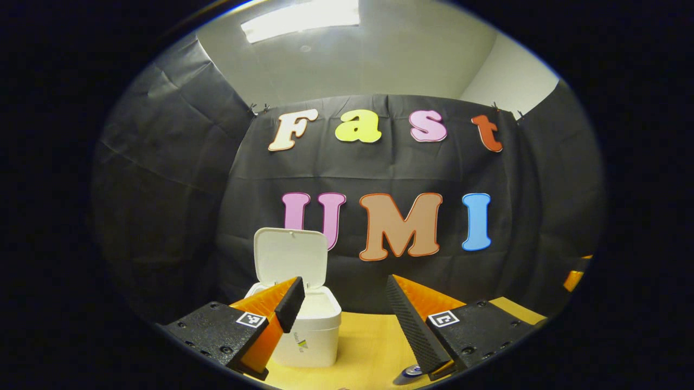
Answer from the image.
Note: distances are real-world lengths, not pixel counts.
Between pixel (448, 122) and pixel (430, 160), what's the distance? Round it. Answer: 11 inches.
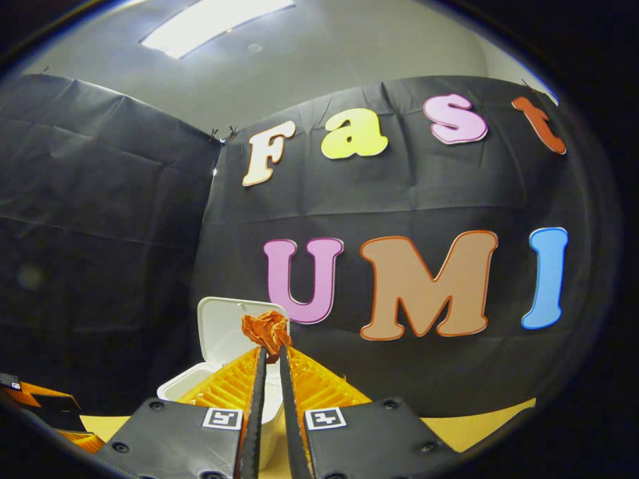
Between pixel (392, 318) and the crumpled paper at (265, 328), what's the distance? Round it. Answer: 19 inches.
